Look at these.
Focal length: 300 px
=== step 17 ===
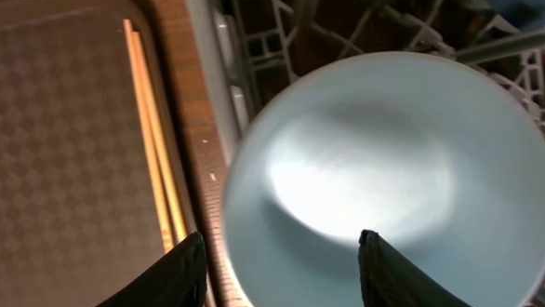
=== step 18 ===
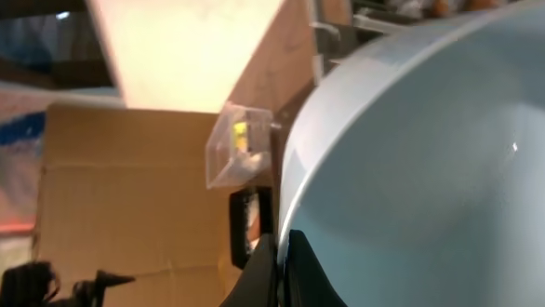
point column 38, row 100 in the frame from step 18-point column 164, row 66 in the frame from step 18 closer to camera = Point column 164, row 66 in the frame from step 18
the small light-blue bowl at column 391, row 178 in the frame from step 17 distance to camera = 14.2cm
